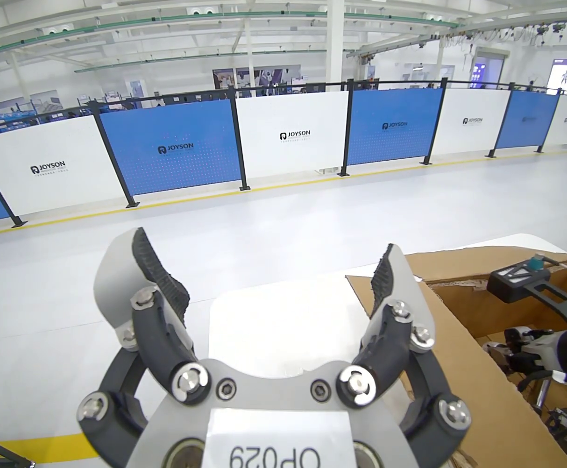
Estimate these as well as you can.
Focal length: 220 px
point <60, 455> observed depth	0.67m
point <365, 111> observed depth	2.80m
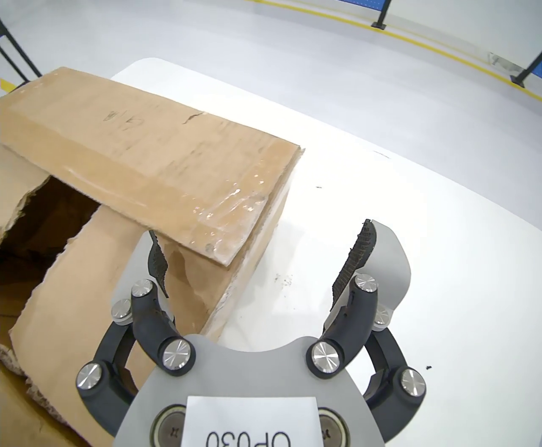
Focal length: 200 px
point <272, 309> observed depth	0.26m
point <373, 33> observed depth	1.76m
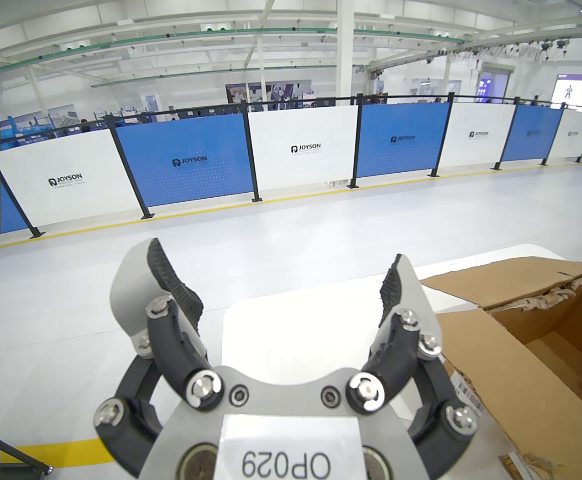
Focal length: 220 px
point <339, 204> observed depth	2.57m
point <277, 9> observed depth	5.66m
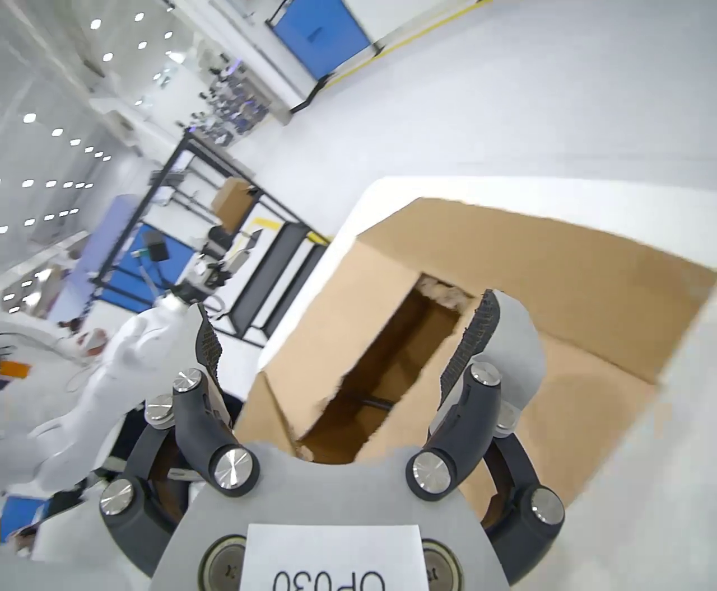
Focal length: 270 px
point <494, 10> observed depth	1.77m
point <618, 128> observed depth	0.90m
